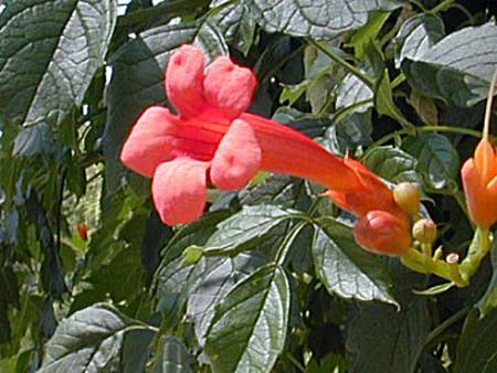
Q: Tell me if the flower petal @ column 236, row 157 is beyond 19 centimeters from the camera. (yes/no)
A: Yes
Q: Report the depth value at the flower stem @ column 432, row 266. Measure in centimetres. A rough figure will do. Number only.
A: 46
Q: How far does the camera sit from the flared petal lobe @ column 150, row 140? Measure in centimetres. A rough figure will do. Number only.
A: 43
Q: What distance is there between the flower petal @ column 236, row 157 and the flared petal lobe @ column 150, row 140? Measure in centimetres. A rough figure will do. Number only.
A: 4
